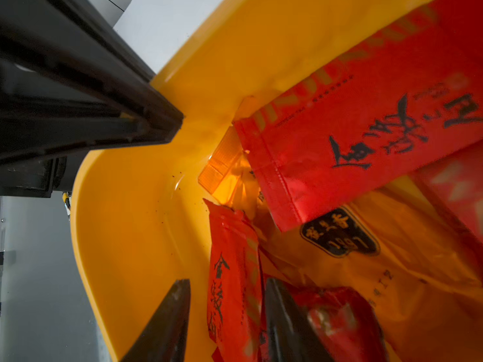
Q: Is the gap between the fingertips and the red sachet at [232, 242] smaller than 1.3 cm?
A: no
